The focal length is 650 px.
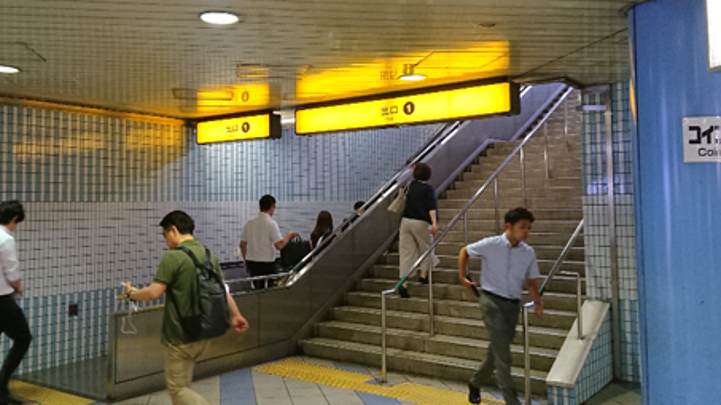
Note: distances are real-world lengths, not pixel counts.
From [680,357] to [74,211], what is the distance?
6806mm

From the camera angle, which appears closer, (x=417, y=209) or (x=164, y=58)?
(x=164, y=58)

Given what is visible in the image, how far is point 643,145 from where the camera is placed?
4.55m

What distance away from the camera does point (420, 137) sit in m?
14.3

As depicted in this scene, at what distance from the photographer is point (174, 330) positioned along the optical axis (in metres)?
4.67

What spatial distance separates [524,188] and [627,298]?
133 inches

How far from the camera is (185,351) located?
4.73m

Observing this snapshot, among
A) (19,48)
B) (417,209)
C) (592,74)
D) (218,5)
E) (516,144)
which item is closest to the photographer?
(218,5)

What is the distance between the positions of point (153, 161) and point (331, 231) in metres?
2.75

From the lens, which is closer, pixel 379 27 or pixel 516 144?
pixel 379 27

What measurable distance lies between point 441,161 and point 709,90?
7.42 m

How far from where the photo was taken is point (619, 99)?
23.2ft

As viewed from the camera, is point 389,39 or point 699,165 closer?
point 699,165

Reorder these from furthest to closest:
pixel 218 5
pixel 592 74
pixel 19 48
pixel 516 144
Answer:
pixel 516 144
pixel 592 74
pixel 19 48
pixel 218 5

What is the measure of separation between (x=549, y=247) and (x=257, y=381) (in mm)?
4294

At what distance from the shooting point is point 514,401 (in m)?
5.55

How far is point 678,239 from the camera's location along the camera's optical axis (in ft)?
14.4

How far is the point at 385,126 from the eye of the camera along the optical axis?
24.8 ft

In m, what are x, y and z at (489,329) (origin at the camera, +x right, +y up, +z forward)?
(1.09, -1.07, 5.63)

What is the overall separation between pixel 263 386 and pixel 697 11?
507cm

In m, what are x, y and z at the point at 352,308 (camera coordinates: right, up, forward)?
(-0.11, -1.42, 8.79)

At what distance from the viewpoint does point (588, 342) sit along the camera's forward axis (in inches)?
254

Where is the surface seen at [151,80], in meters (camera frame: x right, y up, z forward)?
(-2.19, 1.28, 6.65)
